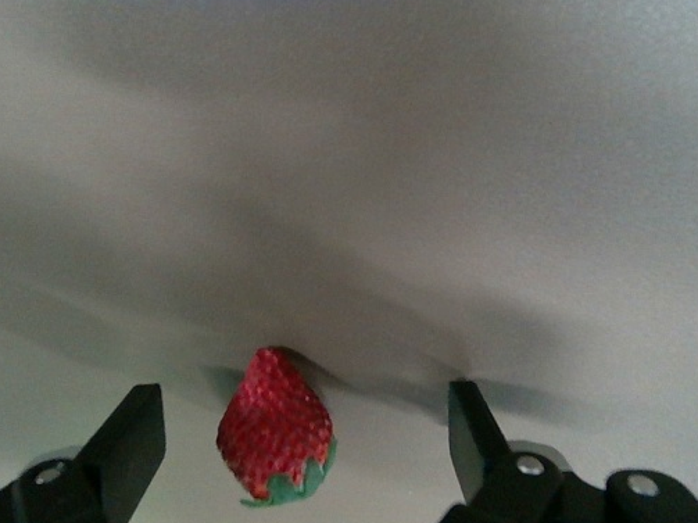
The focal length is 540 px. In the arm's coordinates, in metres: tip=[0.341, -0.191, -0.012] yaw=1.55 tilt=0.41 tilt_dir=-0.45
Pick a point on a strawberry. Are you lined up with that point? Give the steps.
Strawberry: pixel (275, 441)
Where the gripper would land: (306, 397)
Error right in the picture: about -0.003 m
Error up in the picture: about 0.006 m (measured in the arm's xy plane; from this camera angle, the point appears below the landing spot)
Picture right, in the arm's axes = (cos(yaw), sin(yaw)) = (cos(1.55), sin(1.55)) = (0.021, 1.000)
Picture up, in the arm's axes = (-sin(yaw), cos(yaw)) = (-1.000, 0.021)
Move = error right * picture right + error up * picture up = -0.003 * (0.021, 1.000) + 0.006 * (-1.000, 0.021) = (-0.006, -0.003) m
New position = tip + move = (0.341, -0.191) + (-0.006, -0.003) = (0.335, -0.194) m
Length of the move = sqrt((-0.006)^2 + (-0.003)^2) = 0.007 m
Lined up (within 0.02 m)? 0.007 < 0.02, so yes
